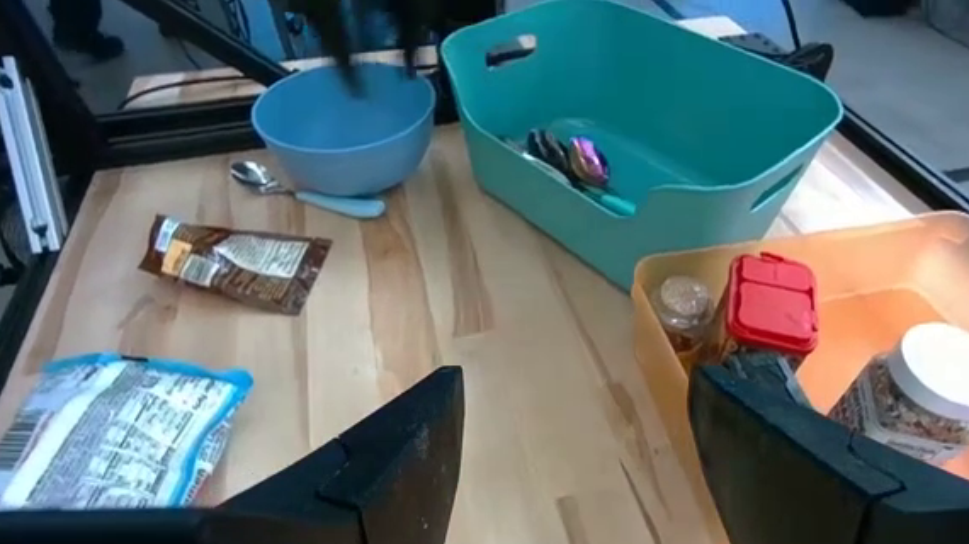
Measuring the gap starting at the gripper and ending at the brown packet at <257, 267>, which direction would the ruler point, from the camera's view, left or right? Answer in JSON.
Answer: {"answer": "left"}
Which of the white-lidded jar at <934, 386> or the brown packet at <257, 267> could a straight wire from the camera reach using the shorter length? Answer in JSON.
Answer: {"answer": "the white-lidded jar"}
To push the white-lidded jar away from the gripper, which side of it should your hand go on, left or right, as seen from the camera? Answer in JSON.
Answer: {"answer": "left"}
Subtracting the camera distance of the white-lidded jar from that of the brown packet at <257, 267>, is the result positive or negative? Answer in JSON.
Answer: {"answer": "positive"}
Were the white-lidded jar swapped with the brown packet at <257, 267>, would the white-lidded jar move toward the left side of the frame? Answer in JSON.
Answer: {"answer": "yes"}
